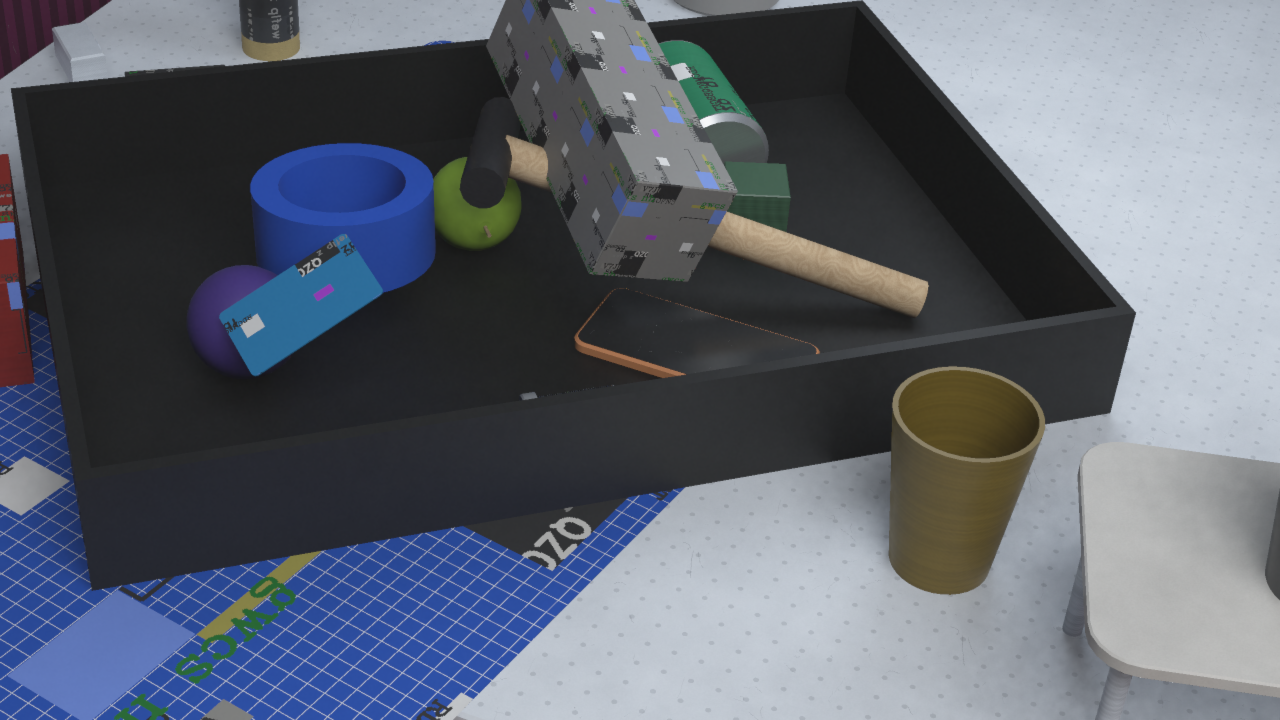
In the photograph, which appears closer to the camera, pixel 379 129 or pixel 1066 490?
pixel 1066 490

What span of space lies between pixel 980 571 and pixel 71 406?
486 millimetres

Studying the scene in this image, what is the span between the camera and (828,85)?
58.57 inches

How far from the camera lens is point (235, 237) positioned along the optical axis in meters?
1.298

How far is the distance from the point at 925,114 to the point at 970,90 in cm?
16.1

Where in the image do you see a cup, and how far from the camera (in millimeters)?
(953, 491), 1019 millimeters

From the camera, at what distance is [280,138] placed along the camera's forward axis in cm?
136.6

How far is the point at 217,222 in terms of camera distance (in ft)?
4.299

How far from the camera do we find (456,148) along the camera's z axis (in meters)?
1.401

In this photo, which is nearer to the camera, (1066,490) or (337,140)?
(1066,490)

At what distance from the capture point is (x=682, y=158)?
1162 millimetres

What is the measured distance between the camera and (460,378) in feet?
3.916

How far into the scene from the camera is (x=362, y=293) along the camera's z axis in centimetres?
111.6

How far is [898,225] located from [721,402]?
1.012 feet

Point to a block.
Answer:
(79, 53)

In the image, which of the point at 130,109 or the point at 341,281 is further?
the point at 130,109

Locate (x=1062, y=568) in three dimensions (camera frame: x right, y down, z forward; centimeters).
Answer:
(23.1, 11.4, 109.6)

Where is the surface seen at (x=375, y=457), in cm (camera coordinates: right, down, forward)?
(-13.8, 5.1, 104.5)

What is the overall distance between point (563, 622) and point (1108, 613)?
11.34 inches
